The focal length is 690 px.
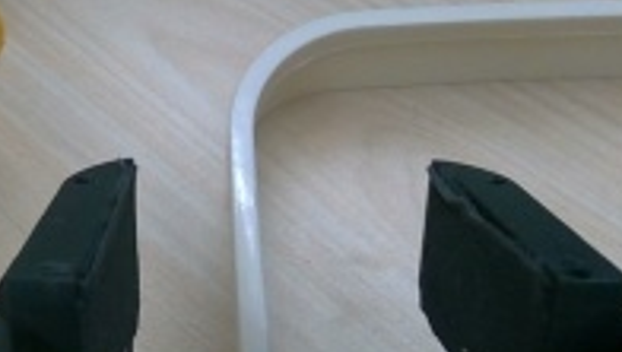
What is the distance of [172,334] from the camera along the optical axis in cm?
16.5

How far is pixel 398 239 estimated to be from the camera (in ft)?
0.61

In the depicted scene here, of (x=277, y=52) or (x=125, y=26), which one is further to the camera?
(x=125, y=26)

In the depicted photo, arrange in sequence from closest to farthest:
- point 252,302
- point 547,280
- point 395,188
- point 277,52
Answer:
point 547,280 < point 252,302 < point 277,52 < point 395,188

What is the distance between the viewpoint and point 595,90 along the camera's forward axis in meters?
0.22

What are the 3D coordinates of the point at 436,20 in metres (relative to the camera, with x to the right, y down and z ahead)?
(0.032, -0.041, 0.185)

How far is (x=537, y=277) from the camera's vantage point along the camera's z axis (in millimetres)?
75

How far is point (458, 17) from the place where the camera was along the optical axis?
187 millimetres

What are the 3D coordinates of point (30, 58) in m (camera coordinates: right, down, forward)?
(-0.088, -0.037, 0.205)

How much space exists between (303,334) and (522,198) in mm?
89

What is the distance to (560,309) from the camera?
0.07 m

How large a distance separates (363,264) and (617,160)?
0.273 feet

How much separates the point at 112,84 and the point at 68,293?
0.14 m

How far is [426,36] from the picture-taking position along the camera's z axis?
0.19 metres

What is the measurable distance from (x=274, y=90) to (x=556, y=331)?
131 mm

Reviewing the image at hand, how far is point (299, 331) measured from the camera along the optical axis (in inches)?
6.66

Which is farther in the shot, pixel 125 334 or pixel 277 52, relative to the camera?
pixel 277 52

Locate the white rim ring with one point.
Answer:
[537,45]
